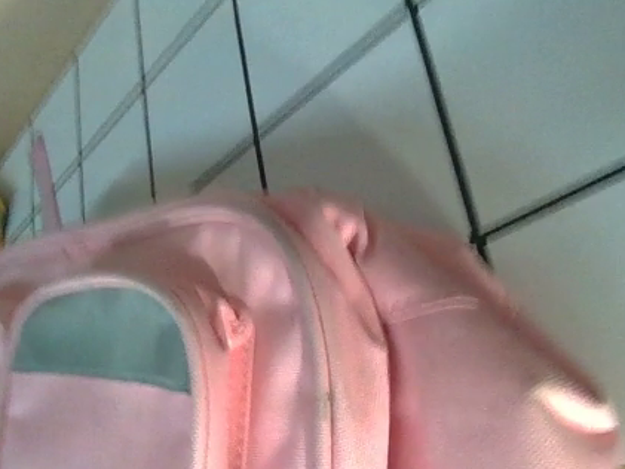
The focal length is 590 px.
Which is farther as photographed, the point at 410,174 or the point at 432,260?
the point at 410,174

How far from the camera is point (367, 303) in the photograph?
0.160m

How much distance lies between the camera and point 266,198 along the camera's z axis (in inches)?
7.47

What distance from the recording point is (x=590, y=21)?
17.8 centimetres

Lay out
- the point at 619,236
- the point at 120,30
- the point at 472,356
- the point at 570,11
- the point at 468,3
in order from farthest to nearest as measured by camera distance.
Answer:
the point at 120,30 → the point at 468,3 → the point at 570,11 → the point at 619,236 → the point at 472,356

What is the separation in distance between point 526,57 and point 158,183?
238 millimetres

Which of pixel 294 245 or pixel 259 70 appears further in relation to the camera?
pixel 259 70

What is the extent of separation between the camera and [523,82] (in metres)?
0.191

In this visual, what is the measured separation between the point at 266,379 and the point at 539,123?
0.115 metres

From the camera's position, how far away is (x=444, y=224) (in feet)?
0.669

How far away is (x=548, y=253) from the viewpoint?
0.569 ft

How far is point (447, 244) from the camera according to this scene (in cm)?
17.4

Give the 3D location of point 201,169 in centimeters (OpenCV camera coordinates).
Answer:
(-6.0, -3.5, 33.0)

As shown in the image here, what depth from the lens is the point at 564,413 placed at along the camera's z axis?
127mm

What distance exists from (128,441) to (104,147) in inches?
11.71

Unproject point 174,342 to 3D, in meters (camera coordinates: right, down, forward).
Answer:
(-0.039, 0.031, 0.169)

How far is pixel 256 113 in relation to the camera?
30.0 centimetres

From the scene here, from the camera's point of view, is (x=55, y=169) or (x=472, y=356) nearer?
(x=472, y=356)

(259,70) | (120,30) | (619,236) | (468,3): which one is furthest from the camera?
(120,30)

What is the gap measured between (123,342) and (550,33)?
166mm

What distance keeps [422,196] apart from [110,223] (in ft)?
0.404

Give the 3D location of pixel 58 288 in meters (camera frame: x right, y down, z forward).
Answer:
(-0.089, 0.019, 0.211)

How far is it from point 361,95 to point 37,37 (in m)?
0.386
